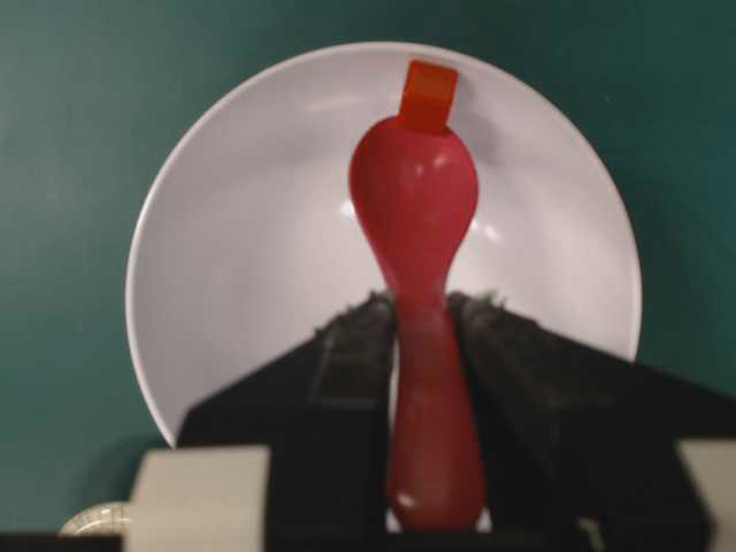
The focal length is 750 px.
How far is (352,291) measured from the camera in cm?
28.1

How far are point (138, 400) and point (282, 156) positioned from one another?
0.115m

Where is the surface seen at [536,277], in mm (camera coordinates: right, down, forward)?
(60, -3, 262)

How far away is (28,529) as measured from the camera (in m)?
0.297

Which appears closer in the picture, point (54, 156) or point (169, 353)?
point (169, 353)

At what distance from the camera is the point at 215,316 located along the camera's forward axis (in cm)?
25.9

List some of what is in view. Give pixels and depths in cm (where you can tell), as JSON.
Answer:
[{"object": "white bowl", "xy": [242, 253], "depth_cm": 26.9}, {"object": "pink spoon", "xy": [414, 213]}]

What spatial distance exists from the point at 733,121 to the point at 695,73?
0.93 inches

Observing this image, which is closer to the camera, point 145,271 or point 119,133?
point 145,271

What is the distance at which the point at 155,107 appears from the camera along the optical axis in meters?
0.298

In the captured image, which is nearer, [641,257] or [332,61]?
[332,61]

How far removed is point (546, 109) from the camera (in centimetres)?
22.7

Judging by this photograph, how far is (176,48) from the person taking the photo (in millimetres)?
298

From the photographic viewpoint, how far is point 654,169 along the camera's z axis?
29.0cm

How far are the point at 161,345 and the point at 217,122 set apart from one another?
7.2 cm

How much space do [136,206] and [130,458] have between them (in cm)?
10.0

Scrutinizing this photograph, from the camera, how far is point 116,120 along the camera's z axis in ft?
0.981

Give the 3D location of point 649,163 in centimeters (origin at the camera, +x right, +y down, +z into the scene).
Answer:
(11.1, -4.8, 29.0)
